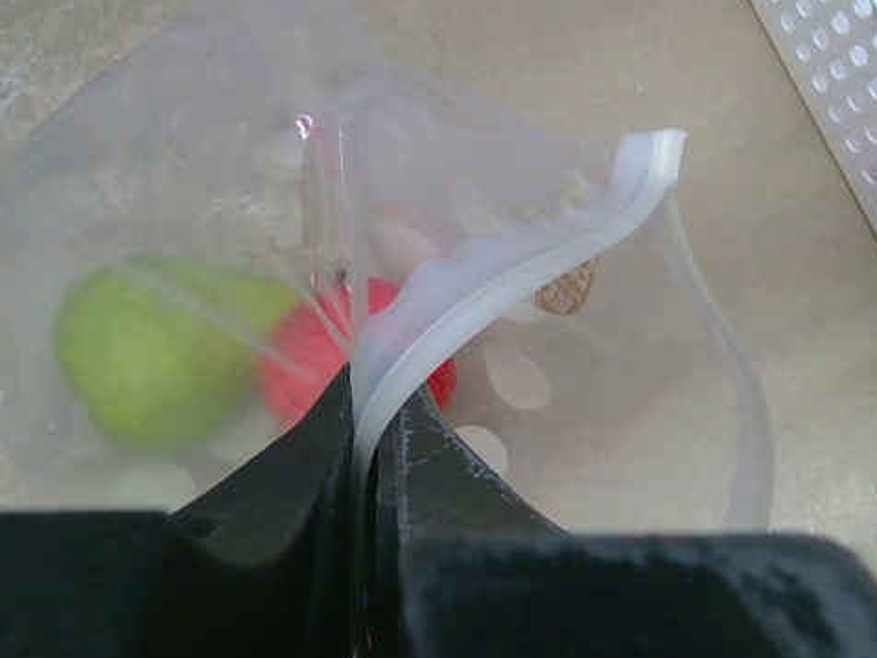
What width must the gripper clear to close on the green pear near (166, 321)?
73 mm

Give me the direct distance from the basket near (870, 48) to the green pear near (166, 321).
277 mm

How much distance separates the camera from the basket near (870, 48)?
297 mm

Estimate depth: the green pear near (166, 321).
271 mm

